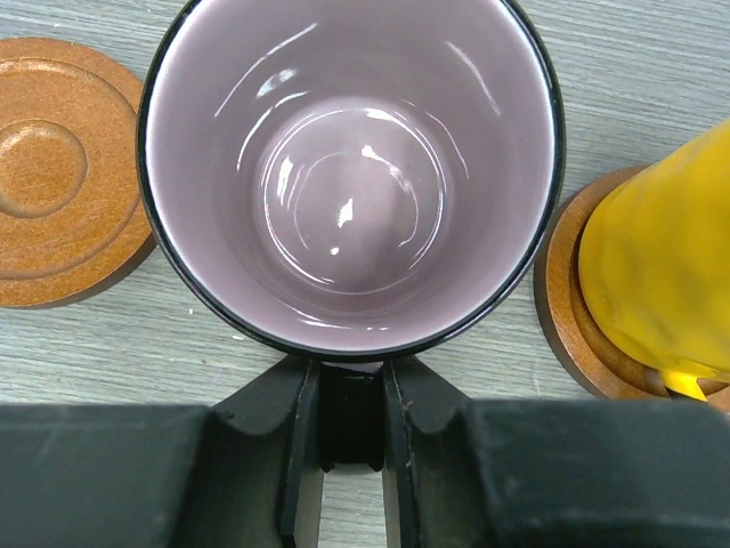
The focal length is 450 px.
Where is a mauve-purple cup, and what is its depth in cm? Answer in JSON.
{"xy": [350, 162], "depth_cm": 13.4}
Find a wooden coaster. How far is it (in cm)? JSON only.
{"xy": [74, 228], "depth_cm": 17.1}
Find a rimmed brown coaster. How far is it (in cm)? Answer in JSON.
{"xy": [589, 356], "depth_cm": 17.9}
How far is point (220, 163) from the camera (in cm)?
11.4
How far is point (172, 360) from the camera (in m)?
0.175
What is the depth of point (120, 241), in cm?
17.1
